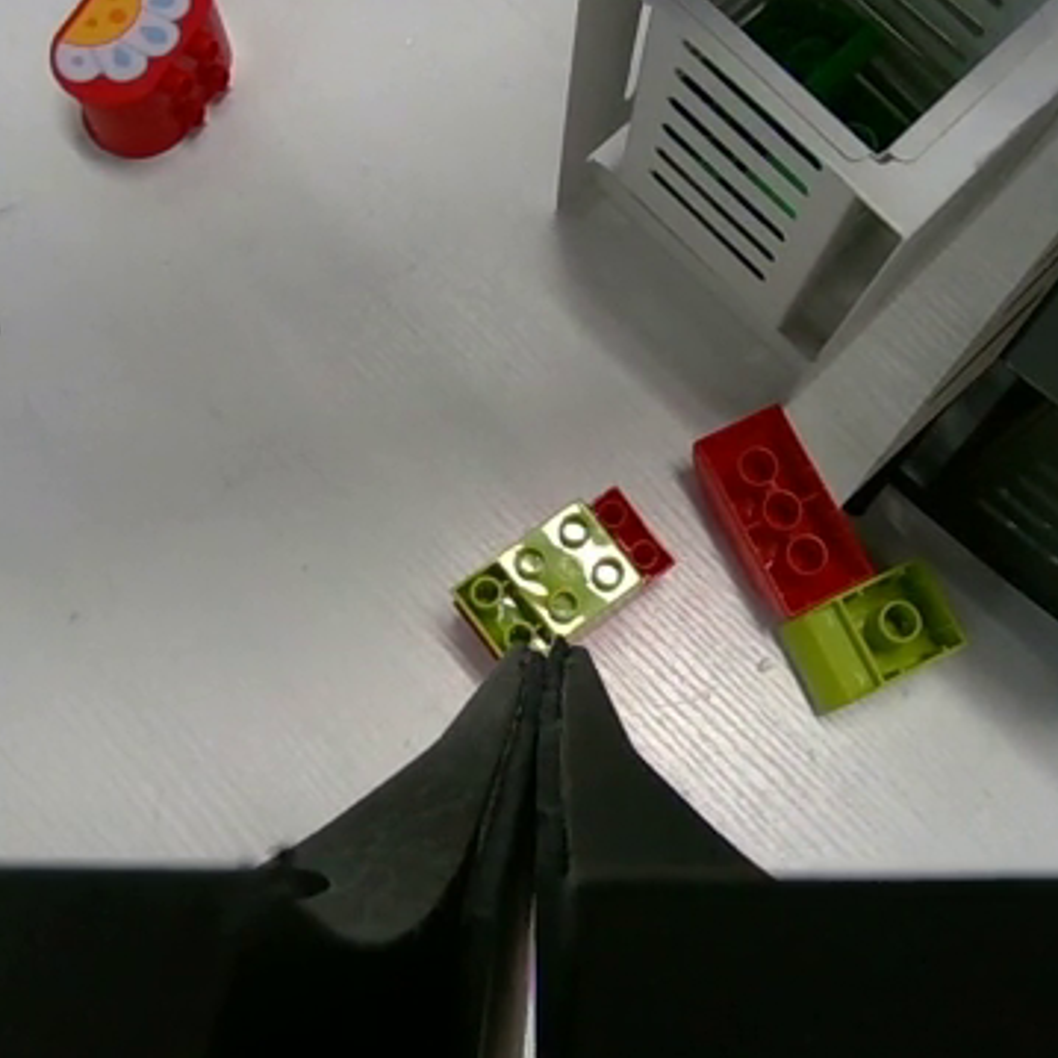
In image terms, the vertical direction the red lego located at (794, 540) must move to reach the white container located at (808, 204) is up.
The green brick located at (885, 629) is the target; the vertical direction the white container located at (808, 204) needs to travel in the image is down.
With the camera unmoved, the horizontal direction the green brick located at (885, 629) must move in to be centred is left.
